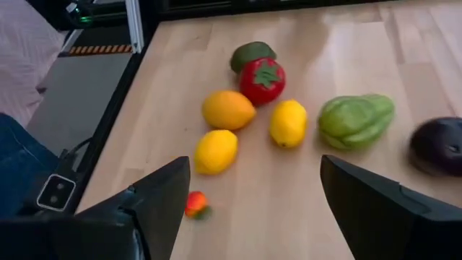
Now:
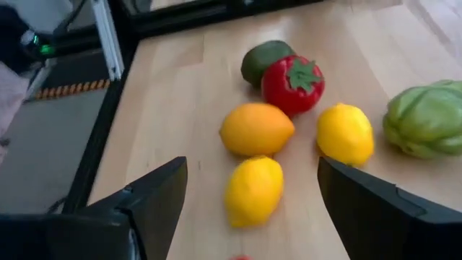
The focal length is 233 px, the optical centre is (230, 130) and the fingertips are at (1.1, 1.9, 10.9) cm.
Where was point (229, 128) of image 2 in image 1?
[207, 107]
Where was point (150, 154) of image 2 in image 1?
[153, 118]
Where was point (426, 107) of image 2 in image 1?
[340, 112]
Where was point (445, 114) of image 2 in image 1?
[351, 119]
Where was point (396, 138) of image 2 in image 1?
[321, 131]
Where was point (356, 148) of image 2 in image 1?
[290, 133]
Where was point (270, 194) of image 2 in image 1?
[224, 157]
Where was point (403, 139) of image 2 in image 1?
[323, 132]
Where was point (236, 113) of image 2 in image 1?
[214, 97]
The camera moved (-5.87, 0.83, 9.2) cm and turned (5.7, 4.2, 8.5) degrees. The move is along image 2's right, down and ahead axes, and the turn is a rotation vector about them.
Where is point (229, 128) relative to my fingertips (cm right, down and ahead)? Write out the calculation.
Match in image 1: (207, 107)
Lens distortion: small
Without the rotation = (207, 107) rotated by (-5.7, -4.2, -8.5) degrees = (188, 135)
Shift in x = 188 - 229 = -41 px
Pixels from centre = 188 - 230 = -42 px
Depth = (focal length * move right - pixels from centre * move ahead) / shift = (233 * (-5.87) - (-42) * 9.2) / (-41) = (-1367.71 - (-386.4)) / (-41) = -981.31 / (-41) = 23.9 cm
Right of the camera = (x - centre x) * depth / focal length = (229 - 230) * 23.9 / 233 = -0.1 cm
Down from the camera = (y - centre y) * depth / focal length = (128 - 130) * 23.9 / 233 = -0.2 cm
From the fingertips = (right, down, depth) - fingertips = (-0.1, -0.2, 23.9) - (1.1, 1.9, 10.9) = (-1.2, -2.1, 13.0) cm
Between the fingers? no
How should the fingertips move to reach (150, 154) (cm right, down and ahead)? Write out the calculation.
Match in image 1: (153, 118)
Lens distortion: small
Without the rotation = (153, 118) rotated by (-5.7, -4.2, -8.5) degrees = (134, 154)
Shift in x = 134 - 150 = -16 px
Pixels from centre = 134 - 230 = -96 px
Depth = (focal length * move right - pixels from centre * move ahead) / shift = (233 * (-5.87) - (-96) * 9.2) / (-16) = (-1367.71 - (-883.2)) / (-16) = -484.51 / (-16) = 30.3 cm
Right of the camera = (x - centre x) * depth / focal length = (150 - 230) * 30.3 / 233 = -10.4 cm
Down from the camera = (y - centre y) * depth / focal length = (154 - 130) * 30.3 / 233 = 3.1 cm
From the fingertips = (right, down, depth) - fingertips = (-10.4, 3.1, 30.3) - (1.1, 1.9, 10.9) = (-11.5, 1.2, 19.4) cm
Between the fingers? no
